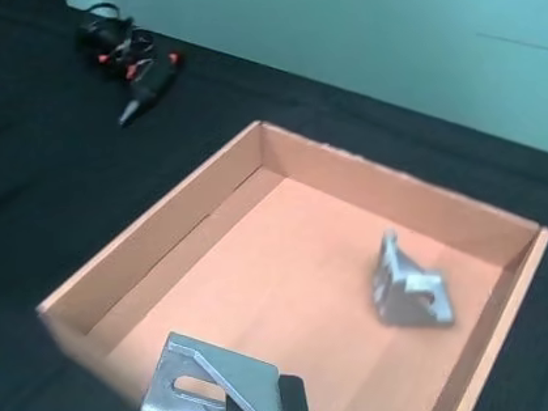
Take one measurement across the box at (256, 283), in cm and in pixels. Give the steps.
True size ≈ 20.3 cm
Opposite edges: (120, 234), (489, 368)
Size in pixels = √((489 − 120)² + (368 − 234)²) = 393 px
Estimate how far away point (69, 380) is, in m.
0.283
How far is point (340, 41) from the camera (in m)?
0.761
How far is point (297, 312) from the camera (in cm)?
30.2
